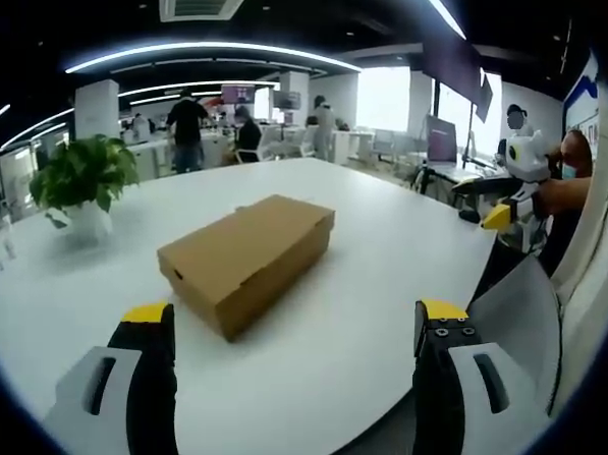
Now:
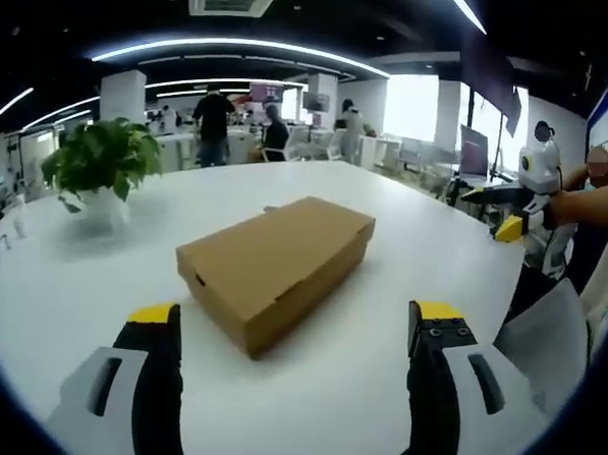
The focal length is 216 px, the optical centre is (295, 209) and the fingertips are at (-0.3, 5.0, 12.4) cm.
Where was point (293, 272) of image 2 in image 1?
[257, 261]
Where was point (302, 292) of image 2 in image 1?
[268, 279]
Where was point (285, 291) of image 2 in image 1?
[249, 277]
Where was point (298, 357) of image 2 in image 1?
[270, 338]
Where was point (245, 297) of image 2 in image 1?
[215, 283]
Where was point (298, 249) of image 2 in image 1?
[261, 242]
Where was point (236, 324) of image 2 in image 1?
[209, 308]
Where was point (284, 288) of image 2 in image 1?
[248, 275]
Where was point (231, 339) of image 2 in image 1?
[210, 325]
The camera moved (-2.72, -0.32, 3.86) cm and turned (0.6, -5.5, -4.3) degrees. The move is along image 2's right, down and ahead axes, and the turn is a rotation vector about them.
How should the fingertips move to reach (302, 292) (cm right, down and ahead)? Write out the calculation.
Same point in image 1: (268, 279)
Lens distortion: too large to triangulate
Depth by eye ≈ 23.8 cm
Right of the camera ≈ 0.9 cm
Down from the camera ≈ 9.6 cm
From the fingertips = (right, down, depth) − fingertips = (0.9, 9.6, 23.8) − (-0.3, 5.0, 12.4) = (1.2, 4.6, 11.4) cm
Would the fingertips close on that exact spot? no
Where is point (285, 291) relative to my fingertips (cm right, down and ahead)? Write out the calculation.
Same point in image 1: (249, 277)
Lens distortion: too large to triangulate
Depth by eye ≈ 20.9 cm
Right of the camera ≈ -1.0 cm
Down from the camera ≈ 8.4 cm
From the fingertips = (right, down, depth) − fingertips = (-1.0, 8.4, 20.9) − (-0.3, 5.0, 12.4) = (-0.7, 3.4, 8.5) cm
Would the fingertips close on that exact spot? no
